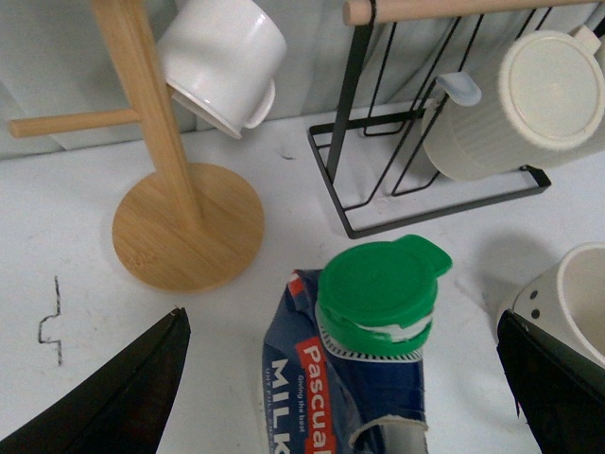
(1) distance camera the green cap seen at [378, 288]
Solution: Roughly 9.5 cm.
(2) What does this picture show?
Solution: A gripper reaches toward a green-capped Pascual milk bottle on a white surface, with white mugs and racks around it.
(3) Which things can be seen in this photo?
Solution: milk bottle, white mugs, wooden stand, black wire rack, dark gripper fingers
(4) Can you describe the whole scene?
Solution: A blue milk bottle with a green cap stands on a white surface between two dark gripper fingers. Behind it, a white mug hangs on a wooden stand at the left, and a black wire rack with a wooden rail stands at the right with more white cups around it. A pale grey backdrop runs along the top.
